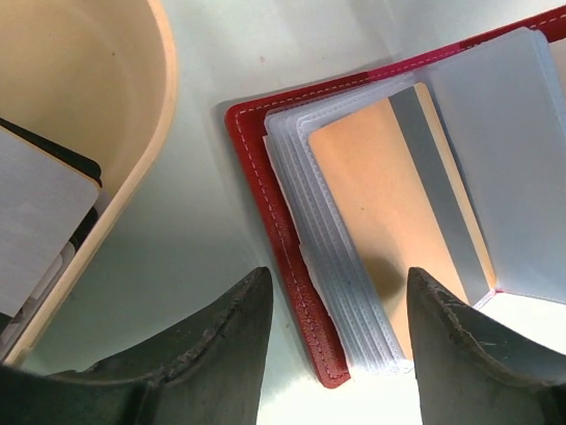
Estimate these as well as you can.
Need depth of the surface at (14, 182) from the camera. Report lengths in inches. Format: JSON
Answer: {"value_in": 4.3}
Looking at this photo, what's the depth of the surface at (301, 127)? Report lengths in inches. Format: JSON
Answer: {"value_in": 5.4}
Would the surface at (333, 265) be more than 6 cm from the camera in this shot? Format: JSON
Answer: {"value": true}
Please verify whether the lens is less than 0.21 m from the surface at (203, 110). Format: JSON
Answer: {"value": true}
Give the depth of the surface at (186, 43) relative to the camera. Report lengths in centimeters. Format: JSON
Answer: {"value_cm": 14.8}
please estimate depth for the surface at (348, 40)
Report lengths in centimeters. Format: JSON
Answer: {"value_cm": 16.7}
